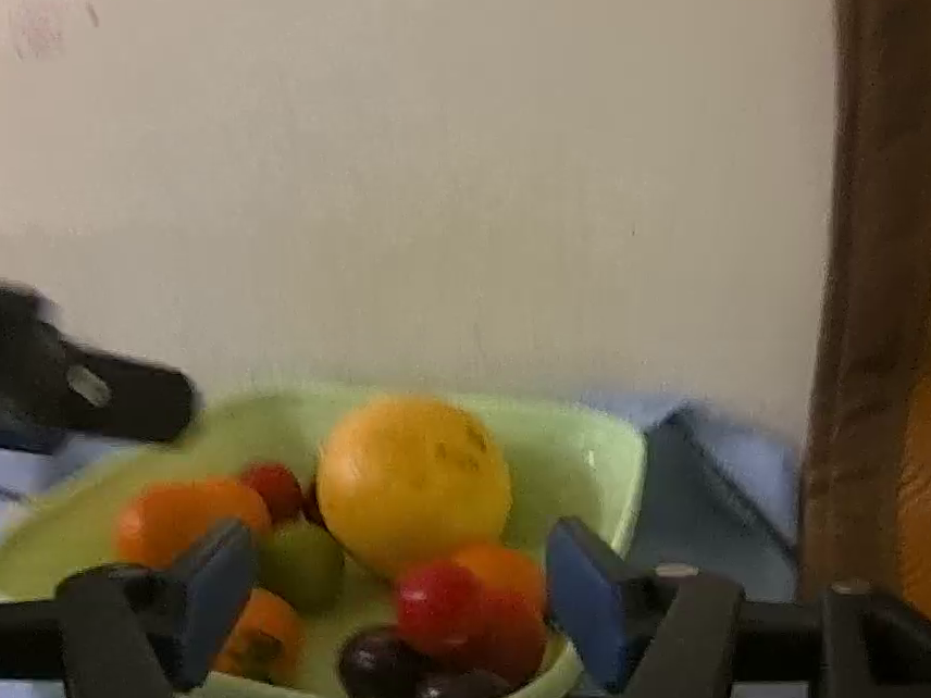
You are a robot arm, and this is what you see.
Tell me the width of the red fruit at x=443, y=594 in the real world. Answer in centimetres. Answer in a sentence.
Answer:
The physical width of the red fruit at x=443, y=594 comes out to 2.1 cm.
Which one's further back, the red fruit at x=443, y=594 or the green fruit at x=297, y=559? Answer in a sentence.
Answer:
Seen from the camera, of the red fruit at x=443, y=594 and the green fruit at x=297, y=559 the further one is the green fruit.
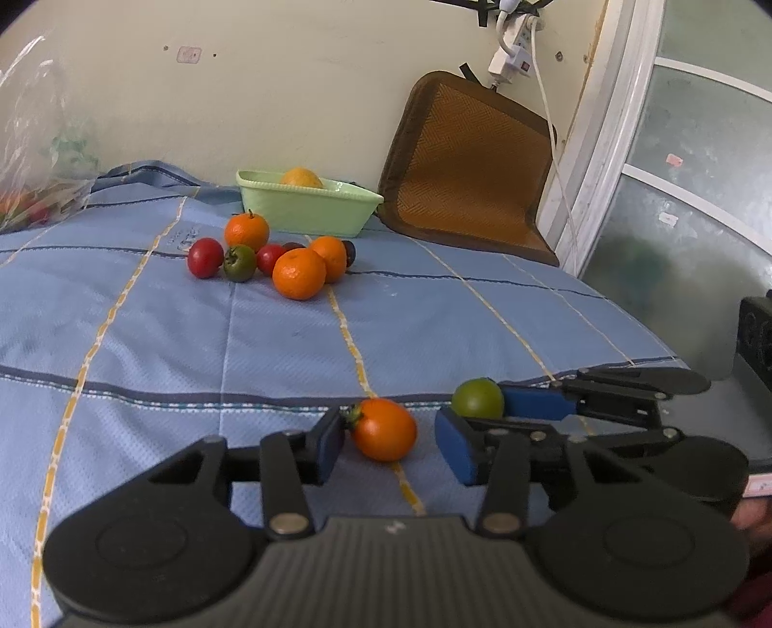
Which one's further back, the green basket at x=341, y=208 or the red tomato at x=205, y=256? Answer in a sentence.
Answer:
Seen from the camera, of the green basket at x=341, y=208 and the red tomato at x=205, y=256 the further one is the green basket.
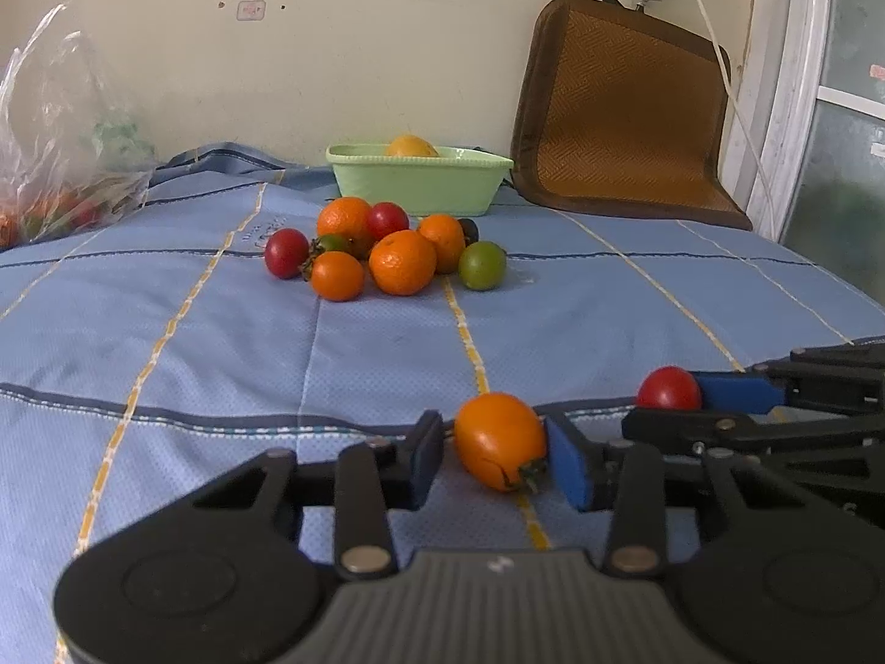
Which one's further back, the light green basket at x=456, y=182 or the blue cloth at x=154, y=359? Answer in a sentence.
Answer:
Seen from the camera, of the light green basket at x=456, y=182 and the blue cloth at x=154, y=359 the further one is the light green basket.
